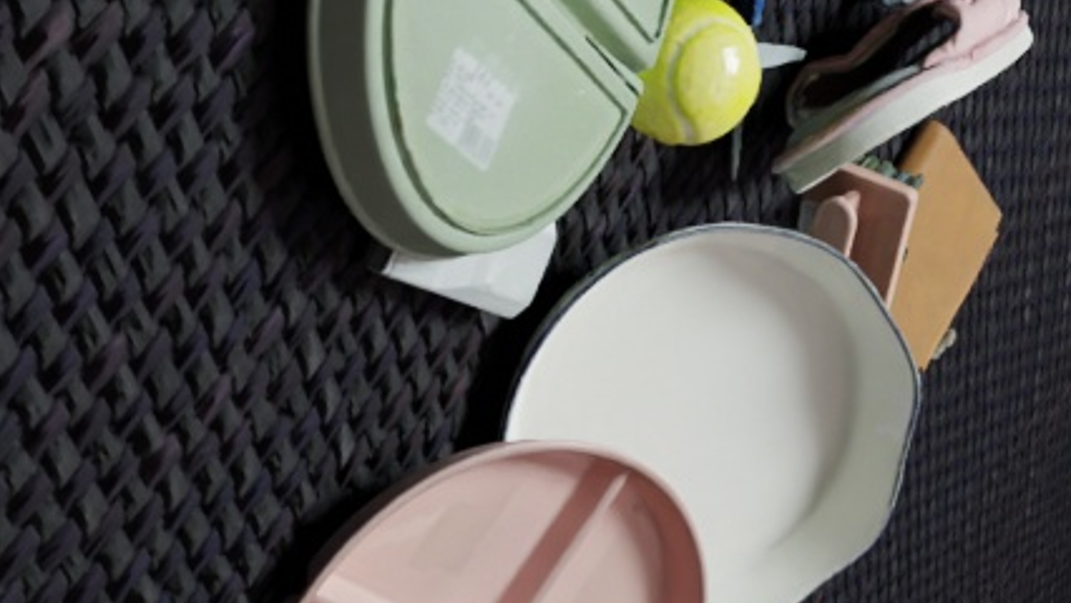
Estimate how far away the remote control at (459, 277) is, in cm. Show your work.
Edges: (382, 274), (556, 245)
Physical size parallel to the image plane ≈ 7.0 cm
Size in pixels = √((556 − 382)² + (274 − 245)²) = 176 px
Focal length ≈ 2310 px
Distance from the camera = focal length × physical size / size in pixels = 2310 × 7.0 / 176 = 91.9 cm
